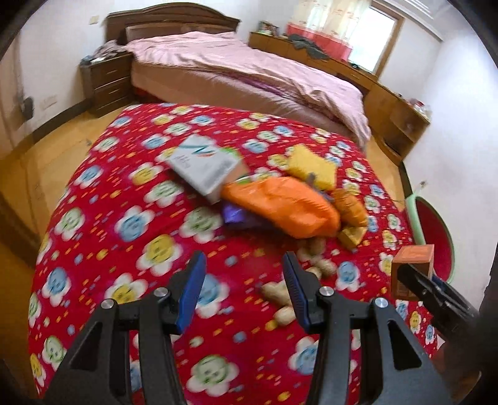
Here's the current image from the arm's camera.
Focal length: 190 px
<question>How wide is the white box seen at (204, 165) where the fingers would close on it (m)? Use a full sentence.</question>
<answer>Width-wise, the white box seen at (204, 165) comes in at 0.054 m.</answer>
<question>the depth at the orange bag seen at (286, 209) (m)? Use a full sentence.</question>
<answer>From the viewpoint of this photo, the orange bag seen at (286, 209) is 0.177 m away.</answer>
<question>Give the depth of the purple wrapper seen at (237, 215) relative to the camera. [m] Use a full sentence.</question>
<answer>From where the picture was taken, the purple wrapper seen at (237, 215) is about 0.188 m away.</answer>
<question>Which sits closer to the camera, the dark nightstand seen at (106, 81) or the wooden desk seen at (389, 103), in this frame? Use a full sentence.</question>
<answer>Between the dark nightstand seen at (106, 81) and the wooden desk seen at (389, 103), the one that comes first in depth is the dark nightstand.</answer>
